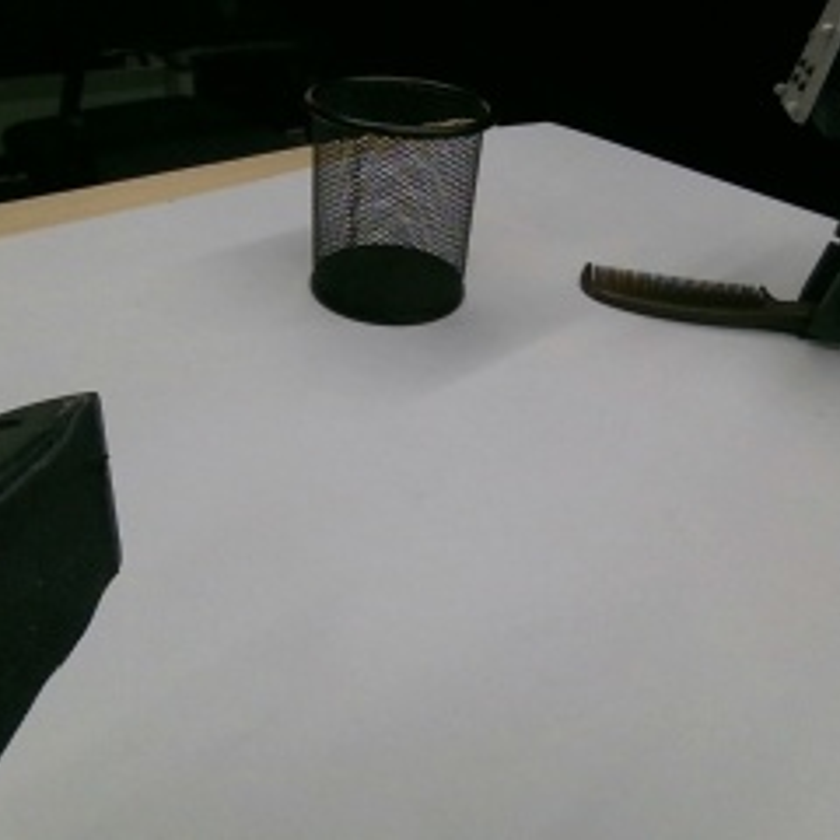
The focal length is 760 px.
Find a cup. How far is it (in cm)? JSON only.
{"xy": [400, 173], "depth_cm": 33.9}
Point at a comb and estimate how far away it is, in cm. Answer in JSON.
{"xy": [677, 299], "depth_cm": 41.6}
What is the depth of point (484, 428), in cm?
32.4
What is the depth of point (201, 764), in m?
0.196
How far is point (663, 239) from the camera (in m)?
0.516
